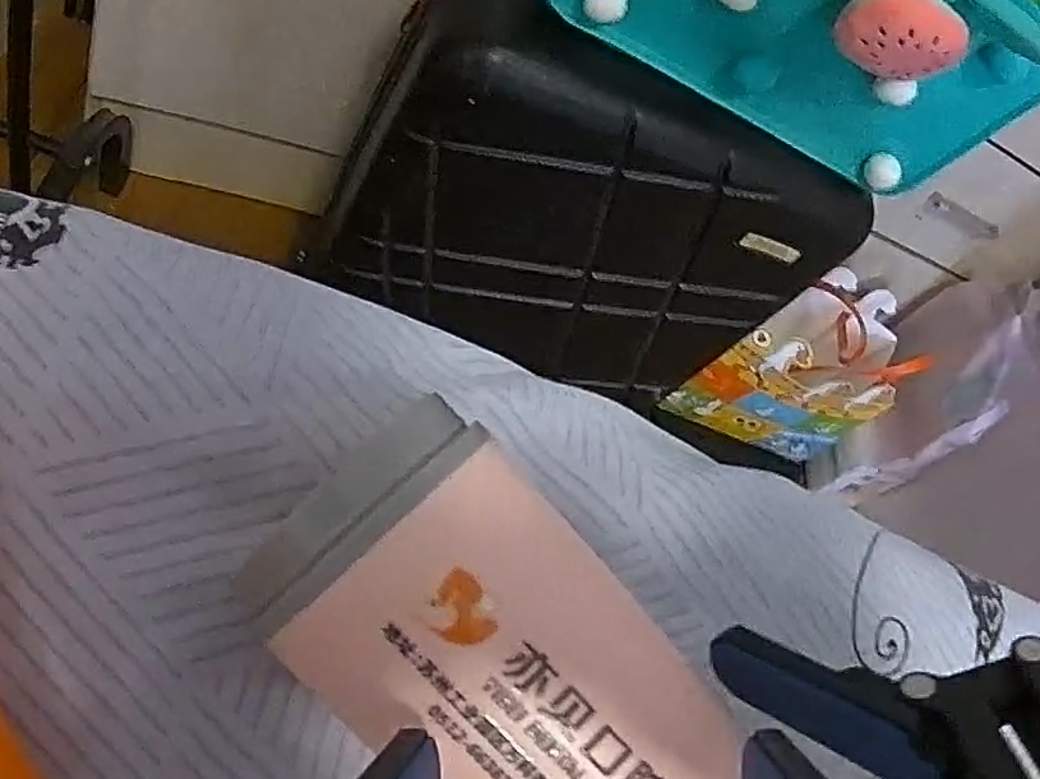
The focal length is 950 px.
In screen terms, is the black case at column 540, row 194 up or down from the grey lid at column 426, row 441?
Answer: up
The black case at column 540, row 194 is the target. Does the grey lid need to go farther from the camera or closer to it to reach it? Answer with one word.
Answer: farther
